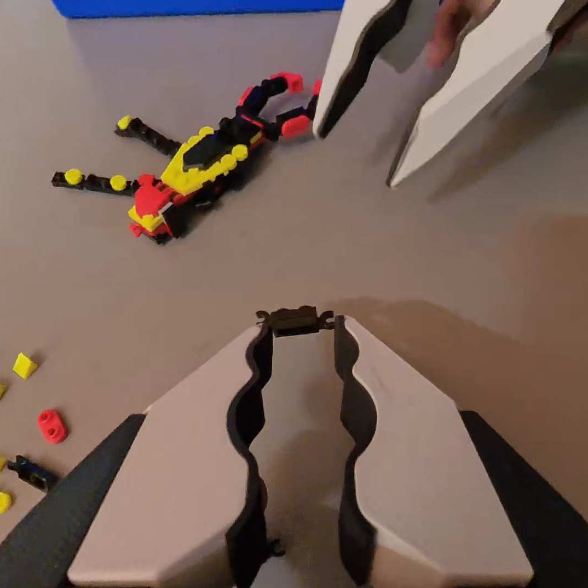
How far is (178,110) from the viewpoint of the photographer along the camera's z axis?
0.294m

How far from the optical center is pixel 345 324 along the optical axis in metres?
0.129

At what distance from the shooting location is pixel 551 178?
0.761 feet

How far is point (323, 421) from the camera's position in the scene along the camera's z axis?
173mm

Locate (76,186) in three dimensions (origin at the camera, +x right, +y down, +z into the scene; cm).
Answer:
(-11.6, -5.3, 25.3)

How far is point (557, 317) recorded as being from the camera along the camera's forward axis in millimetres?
188

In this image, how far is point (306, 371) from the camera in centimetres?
18.6

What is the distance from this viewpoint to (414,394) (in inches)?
3.82

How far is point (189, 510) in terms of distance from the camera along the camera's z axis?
68 mm

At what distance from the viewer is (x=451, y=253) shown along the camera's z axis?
0.698 ft

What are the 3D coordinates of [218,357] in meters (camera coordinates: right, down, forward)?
(-0.019, 0.017, 0.112)

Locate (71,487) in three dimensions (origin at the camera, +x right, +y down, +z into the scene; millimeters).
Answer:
(-39, 34, 74)
